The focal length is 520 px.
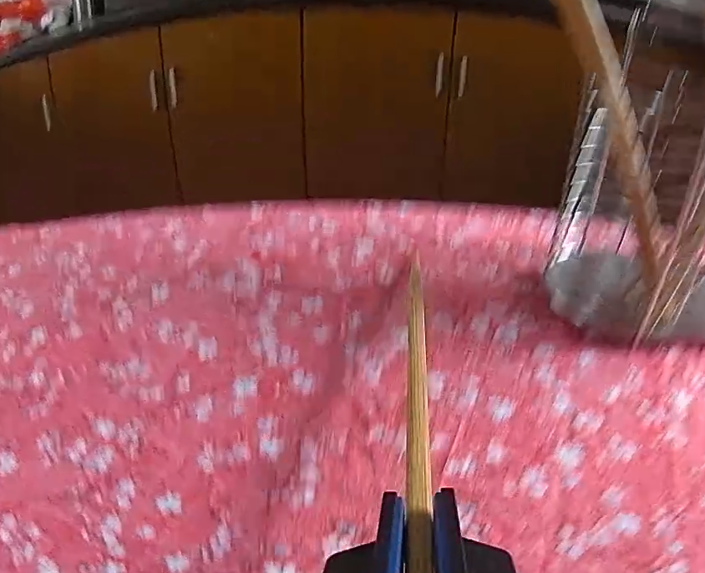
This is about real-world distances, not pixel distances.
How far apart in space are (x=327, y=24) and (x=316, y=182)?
1.476ft

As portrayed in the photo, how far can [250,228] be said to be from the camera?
34.6 centimetres

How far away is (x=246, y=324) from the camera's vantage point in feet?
0.86

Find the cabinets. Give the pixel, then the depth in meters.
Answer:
(230,103), 1.307 meters

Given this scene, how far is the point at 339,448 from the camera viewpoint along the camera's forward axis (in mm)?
195

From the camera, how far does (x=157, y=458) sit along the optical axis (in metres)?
0.19

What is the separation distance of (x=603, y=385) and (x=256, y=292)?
0.19 metres

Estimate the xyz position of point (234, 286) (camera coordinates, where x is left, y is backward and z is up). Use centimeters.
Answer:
(6.7, -29.0, 0.1)

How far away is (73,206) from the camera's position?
1.49 m

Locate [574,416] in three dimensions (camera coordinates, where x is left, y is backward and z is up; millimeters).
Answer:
(-96, -203, -55)

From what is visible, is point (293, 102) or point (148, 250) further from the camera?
point (293, 102)

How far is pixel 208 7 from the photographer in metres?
1.16

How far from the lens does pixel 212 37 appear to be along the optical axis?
120.5 cm

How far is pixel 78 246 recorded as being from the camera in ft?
1.13

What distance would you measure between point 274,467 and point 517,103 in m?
1.30

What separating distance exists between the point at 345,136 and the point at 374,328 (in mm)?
1183

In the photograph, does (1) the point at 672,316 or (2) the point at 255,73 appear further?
(2) the point at 255,73

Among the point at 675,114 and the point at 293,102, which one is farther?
the point at 293,102
